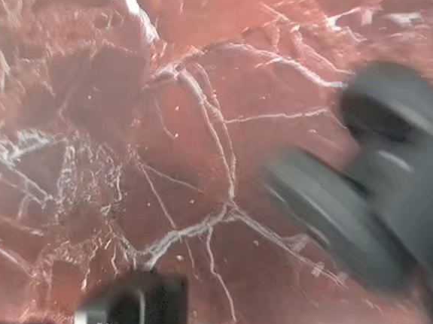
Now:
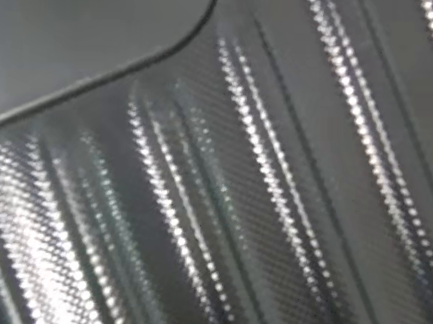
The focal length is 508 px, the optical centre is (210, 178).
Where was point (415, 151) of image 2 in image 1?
moved
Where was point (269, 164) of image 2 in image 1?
moved
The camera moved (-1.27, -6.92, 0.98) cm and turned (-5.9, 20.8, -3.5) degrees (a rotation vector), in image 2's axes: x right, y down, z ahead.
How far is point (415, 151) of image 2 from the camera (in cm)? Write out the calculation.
In image 1: it moved, so can't triangulate
Estimated depth ≈ 9.7 cm
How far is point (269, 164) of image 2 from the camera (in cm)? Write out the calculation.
In image 1: it moved, so can't triangulate
Estimated depth ≈ 8.9 cm
